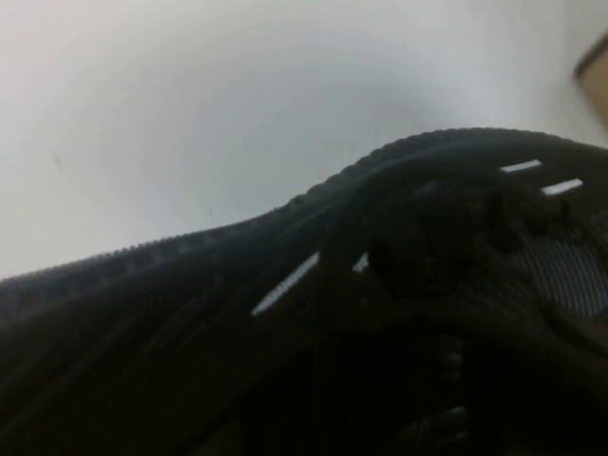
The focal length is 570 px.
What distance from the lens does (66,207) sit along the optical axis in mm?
310

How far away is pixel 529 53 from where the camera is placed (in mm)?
312

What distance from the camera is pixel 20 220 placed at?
31.0 cm

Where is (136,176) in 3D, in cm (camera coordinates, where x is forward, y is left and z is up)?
(31.1, 8.7, 3.2)

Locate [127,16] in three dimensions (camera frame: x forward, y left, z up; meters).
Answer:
(0.325, 0.095, 0.123)

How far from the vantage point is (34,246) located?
0.308 metres

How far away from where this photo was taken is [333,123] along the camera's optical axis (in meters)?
0.312

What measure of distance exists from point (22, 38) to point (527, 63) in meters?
0.280

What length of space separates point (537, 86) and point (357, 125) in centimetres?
9.8

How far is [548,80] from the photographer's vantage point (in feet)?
1.016

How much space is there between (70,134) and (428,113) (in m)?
0.196

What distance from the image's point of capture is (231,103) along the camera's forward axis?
31.5 centimetres

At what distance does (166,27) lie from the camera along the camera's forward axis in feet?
1.059

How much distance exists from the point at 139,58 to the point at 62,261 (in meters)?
0.120

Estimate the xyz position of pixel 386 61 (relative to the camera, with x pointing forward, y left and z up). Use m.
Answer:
(0.315, -0.050, 0.095)

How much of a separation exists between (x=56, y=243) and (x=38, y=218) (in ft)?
0.056

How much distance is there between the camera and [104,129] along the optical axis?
316mm

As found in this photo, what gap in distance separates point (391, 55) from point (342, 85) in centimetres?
3.2
